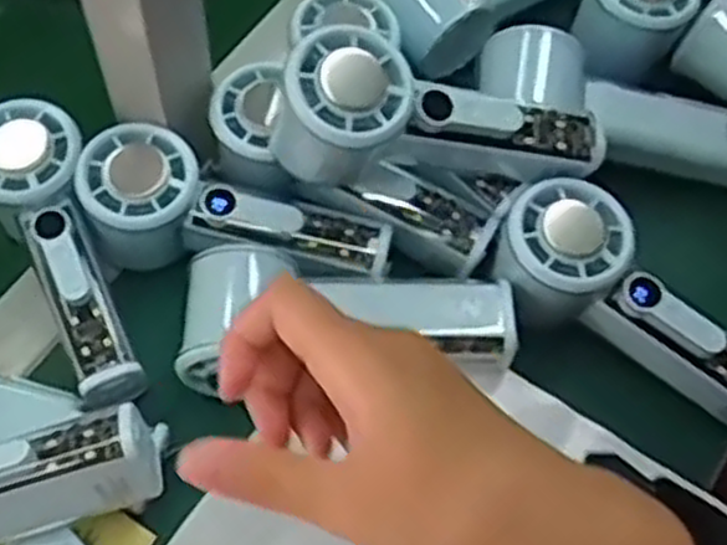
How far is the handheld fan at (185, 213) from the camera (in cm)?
46.4
